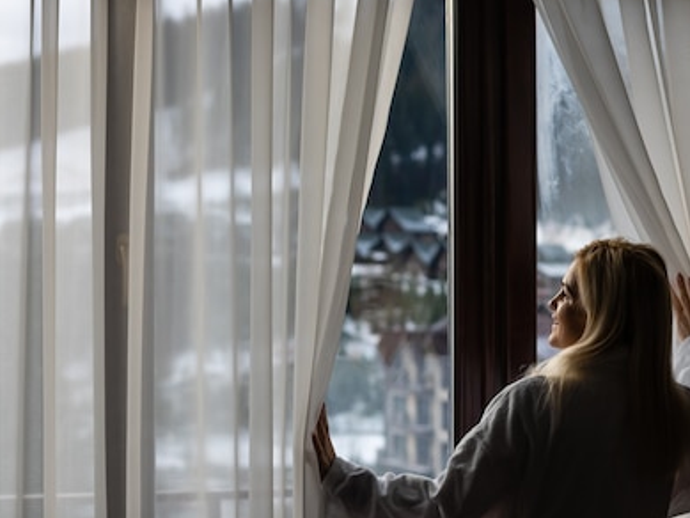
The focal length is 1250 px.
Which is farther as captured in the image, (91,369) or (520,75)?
(520,75)

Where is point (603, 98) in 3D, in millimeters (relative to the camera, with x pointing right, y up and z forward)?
(499, 309, 2407)

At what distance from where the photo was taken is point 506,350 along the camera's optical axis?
8.87 ft

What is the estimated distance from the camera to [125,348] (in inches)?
88.2

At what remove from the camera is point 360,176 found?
88.3 inches

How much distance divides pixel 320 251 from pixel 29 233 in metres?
0.51

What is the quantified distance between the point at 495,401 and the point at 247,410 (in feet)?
1.46

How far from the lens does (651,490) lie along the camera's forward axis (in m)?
2.12

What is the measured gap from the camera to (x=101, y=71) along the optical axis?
7.32ft

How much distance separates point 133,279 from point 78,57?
1.35 feet

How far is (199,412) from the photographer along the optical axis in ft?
7.31

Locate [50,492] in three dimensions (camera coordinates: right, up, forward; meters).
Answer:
(-0.51, -0.40, 2.17)

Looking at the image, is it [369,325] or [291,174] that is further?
[369,325]

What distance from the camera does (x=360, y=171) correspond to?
2.24 metres

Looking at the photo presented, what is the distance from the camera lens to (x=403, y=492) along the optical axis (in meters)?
2.13

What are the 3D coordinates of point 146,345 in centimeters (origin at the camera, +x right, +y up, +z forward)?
(-35, -15, 222)

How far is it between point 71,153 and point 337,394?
0.80 m

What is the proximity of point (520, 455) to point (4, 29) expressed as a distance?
1.16 meters

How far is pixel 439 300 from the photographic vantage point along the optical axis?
272 centimetres

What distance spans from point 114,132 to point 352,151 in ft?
1.41
